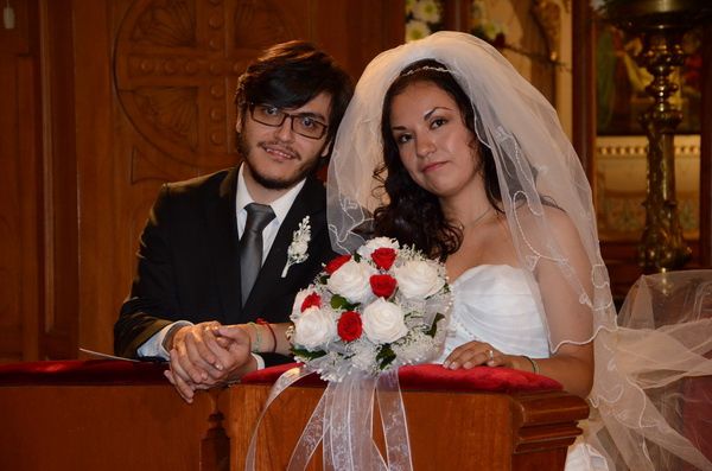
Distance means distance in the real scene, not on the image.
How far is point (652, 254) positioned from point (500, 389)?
9.93ft

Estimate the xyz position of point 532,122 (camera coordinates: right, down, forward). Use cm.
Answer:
(49, -31, 336)

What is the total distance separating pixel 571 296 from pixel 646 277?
974 mm

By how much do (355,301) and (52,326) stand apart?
3.47 meters

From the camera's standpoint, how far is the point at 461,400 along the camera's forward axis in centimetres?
230

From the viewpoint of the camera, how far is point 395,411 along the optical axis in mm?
2373

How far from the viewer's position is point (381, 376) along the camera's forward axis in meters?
2.51

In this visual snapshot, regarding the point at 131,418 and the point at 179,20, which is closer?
the point at 131,418

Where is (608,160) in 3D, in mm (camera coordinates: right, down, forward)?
(1987, -589, 9547)

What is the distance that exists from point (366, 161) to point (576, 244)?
752mm

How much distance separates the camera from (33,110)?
5945 millimetres

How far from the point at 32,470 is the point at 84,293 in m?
2.59

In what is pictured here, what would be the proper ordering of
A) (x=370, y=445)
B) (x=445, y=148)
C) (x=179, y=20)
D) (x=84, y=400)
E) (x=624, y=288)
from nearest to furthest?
1. (x=370, y=445)
2. (x=84, y=400)
3. (x=445, y=148)
4. (x=179, y=20)
5. (x=624, y=288)

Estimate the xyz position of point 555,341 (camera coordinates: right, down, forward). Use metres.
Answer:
(0.52, 0.27, 3.15)

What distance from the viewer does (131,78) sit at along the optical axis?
5535 mm

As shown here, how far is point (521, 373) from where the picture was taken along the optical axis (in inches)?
94.5

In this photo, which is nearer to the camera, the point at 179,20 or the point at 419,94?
the point at 419,94

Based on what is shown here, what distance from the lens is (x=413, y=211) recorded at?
3.70 meters

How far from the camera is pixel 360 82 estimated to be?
367cm

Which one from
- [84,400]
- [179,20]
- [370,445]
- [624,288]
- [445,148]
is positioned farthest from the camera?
[624,288]

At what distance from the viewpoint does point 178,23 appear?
5.63 metres

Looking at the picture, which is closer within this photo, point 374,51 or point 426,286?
point 426,286

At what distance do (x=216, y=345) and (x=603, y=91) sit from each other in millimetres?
7189
